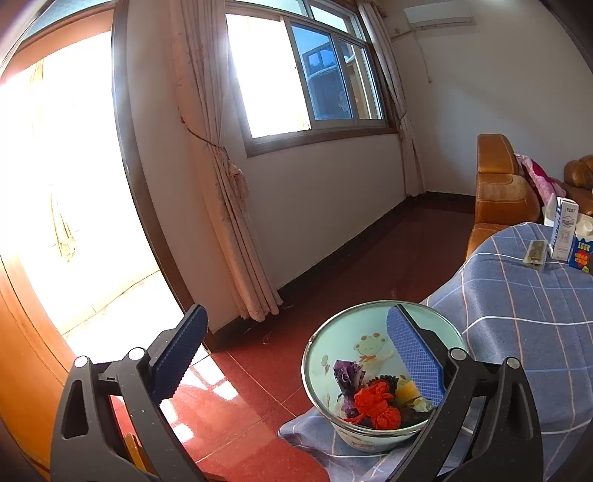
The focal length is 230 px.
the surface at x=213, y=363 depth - 96.4 centimetres
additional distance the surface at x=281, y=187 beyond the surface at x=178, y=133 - 43.4 centimetres
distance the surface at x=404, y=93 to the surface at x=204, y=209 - 246.5 centimetres
